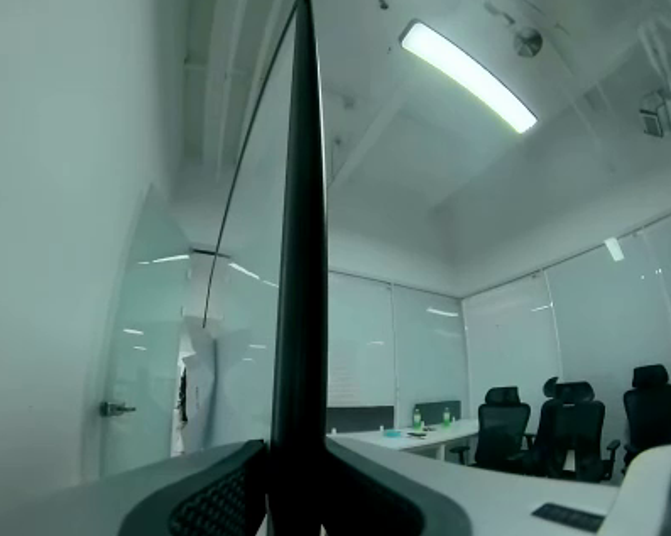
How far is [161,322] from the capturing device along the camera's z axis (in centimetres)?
144.5

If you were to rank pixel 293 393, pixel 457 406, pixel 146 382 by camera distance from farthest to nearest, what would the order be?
pixel 457 406
pixel 146 382
pixel 293 393

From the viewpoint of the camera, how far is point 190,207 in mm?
2106

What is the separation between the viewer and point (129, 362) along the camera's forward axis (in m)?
1.031

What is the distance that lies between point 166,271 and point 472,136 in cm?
315.0

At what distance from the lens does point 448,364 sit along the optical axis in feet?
9.306

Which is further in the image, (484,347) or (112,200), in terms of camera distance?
(484,347)

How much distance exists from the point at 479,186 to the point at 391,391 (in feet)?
9.155

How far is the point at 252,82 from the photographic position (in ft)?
5.688

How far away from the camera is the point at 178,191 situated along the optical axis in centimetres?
210.1

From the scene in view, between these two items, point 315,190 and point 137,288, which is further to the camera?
point 137,288

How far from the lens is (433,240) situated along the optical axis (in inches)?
136.01

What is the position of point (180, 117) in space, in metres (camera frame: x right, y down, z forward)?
(-1.238, -1.355, 1.838)

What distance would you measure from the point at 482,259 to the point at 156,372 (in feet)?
11.834

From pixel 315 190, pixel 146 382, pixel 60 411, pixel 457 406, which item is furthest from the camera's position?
pixel 457 406

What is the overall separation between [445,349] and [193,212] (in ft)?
10.062

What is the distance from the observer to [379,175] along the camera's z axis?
9.985 feet

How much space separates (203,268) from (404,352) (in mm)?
2168

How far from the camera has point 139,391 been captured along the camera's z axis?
3.562 feet

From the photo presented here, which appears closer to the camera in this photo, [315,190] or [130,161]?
[315,190]

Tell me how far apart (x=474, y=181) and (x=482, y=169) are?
0.392 meters

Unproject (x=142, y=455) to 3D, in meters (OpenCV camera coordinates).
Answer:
(-1.128, 1.106, 0.980)

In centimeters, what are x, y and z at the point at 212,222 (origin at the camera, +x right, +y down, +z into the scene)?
(-109.4, -44.9, 215.8)
